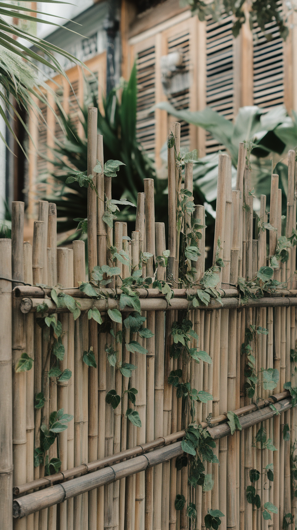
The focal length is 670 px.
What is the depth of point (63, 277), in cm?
204.4
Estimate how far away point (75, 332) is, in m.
2.09
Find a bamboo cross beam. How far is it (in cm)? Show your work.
Pixel: (127, 465)
Opposite edges: (13, 512), (290, 404)
Span in pixels = √((290 - 13)² + (512 - 404)²) = 297 px
Real span ≈ 92.4 cm
Depth = focal length · real span / span in pixels = 670 · 92.4 / 297 = 208.4 cm
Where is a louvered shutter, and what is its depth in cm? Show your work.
Pixel: (219, 72)
Opposite edges: (216, 151), (220, 20)
Span in pixels = √((220 - 216)² + (151 - 20)²) = 131 px
Real span ≈ 93.6 cm
Depth = focal length · real span / span in pixels = 670 · 93.6 / 131 = 478.7 cm
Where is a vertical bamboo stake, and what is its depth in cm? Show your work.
Pixel: (100, 207)
Opposite edges: (98, 134), (101, 264)
Span in pixels = √((101 - 98)² + (264 - 134)²) = 130 px
Real span ≈ 41.6 cm
Depth = focal length · real span / span in pixels = 670 · 41.6 / 130 = 214.4 cm
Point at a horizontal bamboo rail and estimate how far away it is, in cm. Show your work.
Pixel: (140, 447)
Opposite edges: (13, 492), (288, 394)
Span in pixels = √((288 - 13)² + (492 - 394)²) = 292 px
Real span ≈ 94.1 cm
Depth = focal length · real span / span in pixels = 670 · 94.1 / 292 = 215.9 cm
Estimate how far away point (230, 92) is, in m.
4.75
